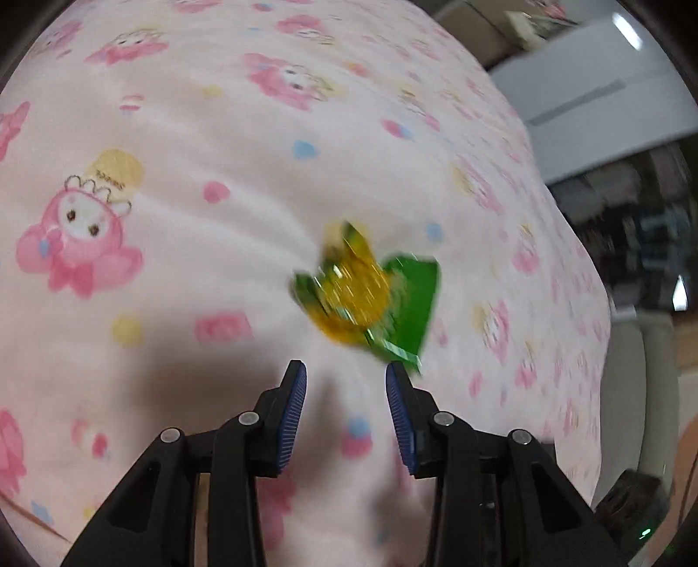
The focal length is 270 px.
* **depth excess of pixel (x=535, y=404) over pixel (x=374, y=71):** 11.3 cm
* **pixel (x=231, y=450) to pixel (x=394, y=284) dist:** 19.0 cm
* **pixel (x=434, y=298) → pixel (x=374, y=71) length:** 30.6 cm
* **distance from camera to pixel (x=394, y=284):** 22.8 cm
